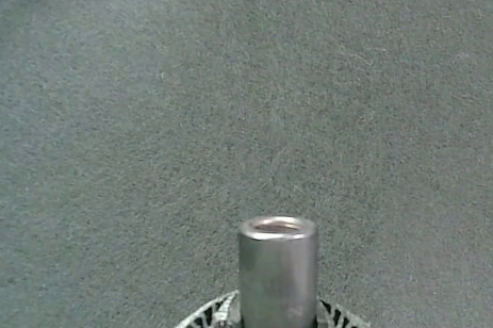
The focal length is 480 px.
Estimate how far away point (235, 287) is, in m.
0.190
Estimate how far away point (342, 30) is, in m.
0.269
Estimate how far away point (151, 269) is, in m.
0.184
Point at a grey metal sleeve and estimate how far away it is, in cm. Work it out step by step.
Location: (278, 287)
Edges: (238, 294), (317, 299)
Span in the image = sqrt((317 - 238)^2 + (299 - 294)^2) = 79 px
Physical span: about 2.0 cm
Depth = focal length * physical span / span in the image = 480 * 2.0 / 79 = 12.2 cm
